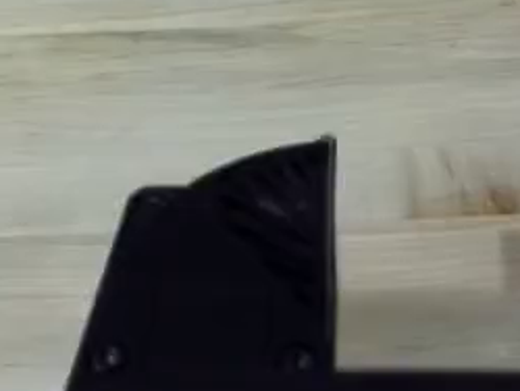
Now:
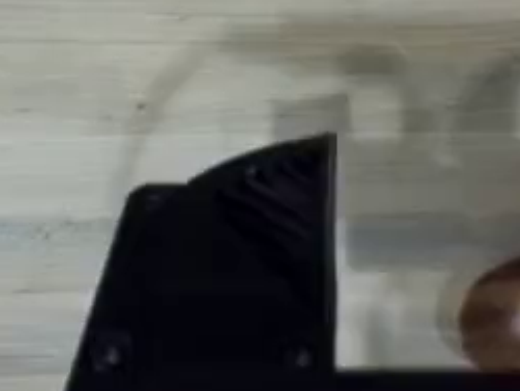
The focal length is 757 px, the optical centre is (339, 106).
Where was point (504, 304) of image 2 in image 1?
out of view
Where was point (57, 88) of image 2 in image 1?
[46, 341]
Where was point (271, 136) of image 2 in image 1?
hidden
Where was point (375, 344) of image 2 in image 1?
out of view
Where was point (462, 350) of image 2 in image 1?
out of view
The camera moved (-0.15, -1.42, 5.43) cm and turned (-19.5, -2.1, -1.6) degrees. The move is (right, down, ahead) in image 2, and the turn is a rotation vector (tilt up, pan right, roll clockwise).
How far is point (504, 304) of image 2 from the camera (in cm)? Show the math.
Match in image 1: out of view, so can't triangulate
Estimated depth: about 40.2 cm
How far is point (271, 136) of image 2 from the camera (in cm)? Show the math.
Match in image 1: hidden, so can't triangulate
Estimated depth: about 42.9 cm
